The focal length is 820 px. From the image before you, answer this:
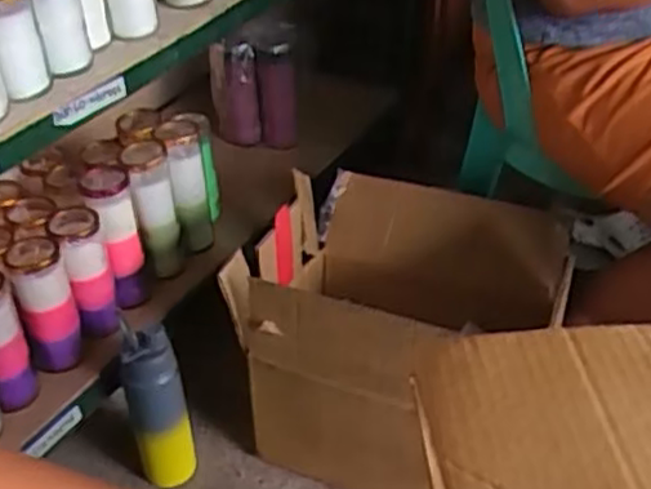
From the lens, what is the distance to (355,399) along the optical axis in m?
1.091

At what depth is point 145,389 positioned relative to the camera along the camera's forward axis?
112.8 centimetres

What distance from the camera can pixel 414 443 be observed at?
1081 mm

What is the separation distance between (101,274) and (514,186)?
25.49 inches

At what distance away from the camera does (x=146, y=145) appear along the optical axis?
1.281 metres

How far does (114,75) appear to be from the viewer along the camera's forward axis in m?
1.031

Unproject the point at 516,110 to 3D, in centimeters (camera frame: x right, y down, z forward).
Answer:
(26.1, -18.4, 115.2)

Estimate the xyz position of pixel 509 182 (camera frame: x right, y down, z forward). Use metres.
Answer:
(0.283, -0.095, 1.293)

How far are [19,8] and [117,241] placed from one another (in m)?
0.398

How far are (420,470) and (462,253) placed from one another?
0.330 metres

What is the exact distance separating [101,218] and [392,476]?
54.6 cm

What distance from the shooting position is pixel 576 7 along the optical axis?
40.30 inches

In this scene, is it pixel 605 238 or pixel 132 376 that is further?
pixel 605 238

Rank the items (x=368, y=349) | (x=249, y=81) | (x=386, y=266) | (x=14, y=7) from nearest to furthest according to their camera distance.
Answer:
(x=14, y=7) < (x=368, y=349) < (x=386, y=266) < (x=249, y=81)

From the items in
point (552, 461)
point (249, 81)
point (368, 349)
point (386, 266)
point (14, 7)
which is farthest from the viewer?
point (249, 81)

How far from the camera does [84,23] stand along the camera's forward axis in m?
1.002

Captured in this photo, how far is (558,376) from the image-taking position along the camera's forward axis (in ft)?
1.364

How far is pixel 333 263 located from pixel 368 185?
142 millimetres

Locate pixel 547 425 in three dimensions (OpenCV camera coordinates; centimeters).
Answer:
(10.3, 8.4, 39.0)

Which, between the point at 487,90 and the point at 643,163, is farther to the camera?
the point at 487,90

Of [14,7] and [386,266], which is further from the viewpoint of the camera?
[386,266]

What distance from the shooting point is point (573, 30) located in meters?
1.046

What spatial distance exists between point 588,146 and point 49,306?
0.732 m
